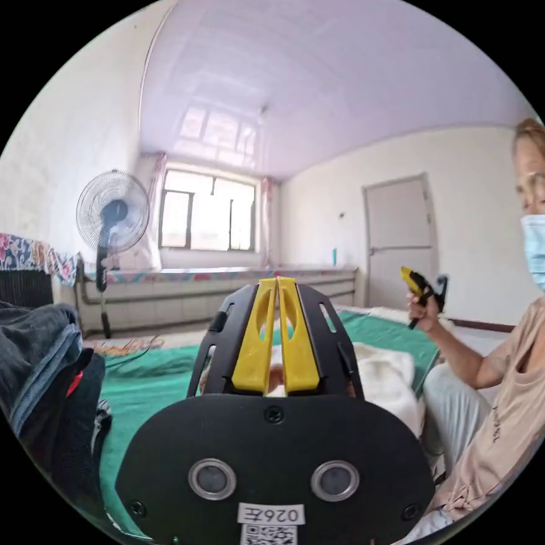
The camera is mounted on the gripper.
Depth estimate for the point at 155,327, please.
Estimated at 125.2 cm.

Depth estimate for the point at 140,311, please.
Estimated at 118.6 cm.

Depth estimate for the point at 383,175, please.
Estimated at 226.3 cm.

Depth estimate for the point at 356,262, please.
Estimated at 280.4 cm.

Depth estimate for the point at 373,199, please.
Estimated at 245.4 cm.

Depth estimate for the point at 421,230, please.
Estimated at 187.0 cm.

